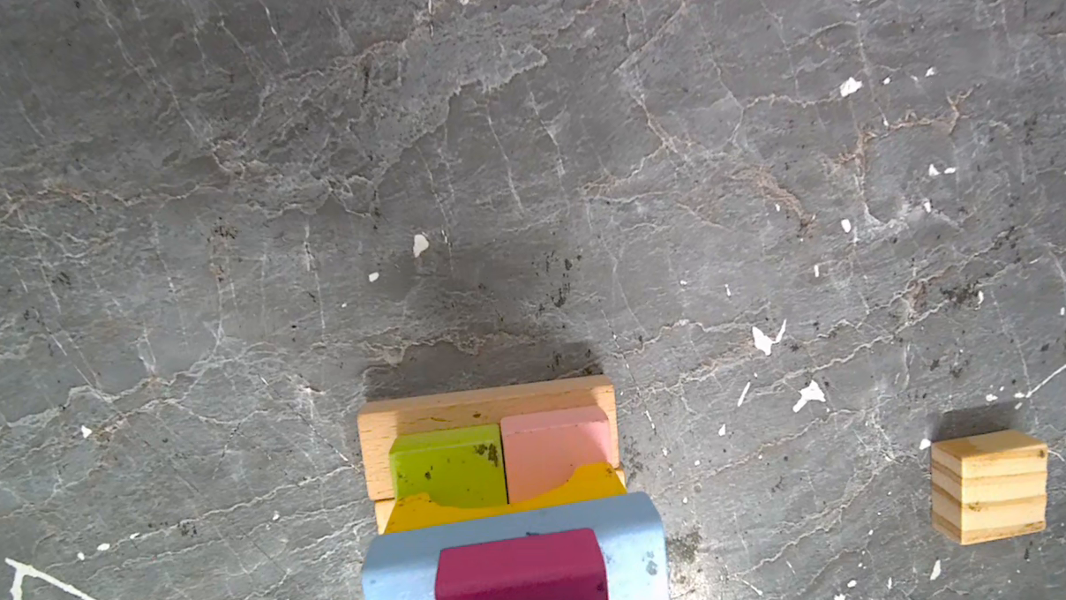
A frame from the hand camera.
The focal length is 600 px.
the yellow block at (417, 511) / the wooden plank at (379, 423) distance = 3.5 centimeters
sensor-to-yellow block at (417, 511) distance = 14.3 centimeters
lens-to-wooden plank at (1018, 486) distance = 19.3 centimeters
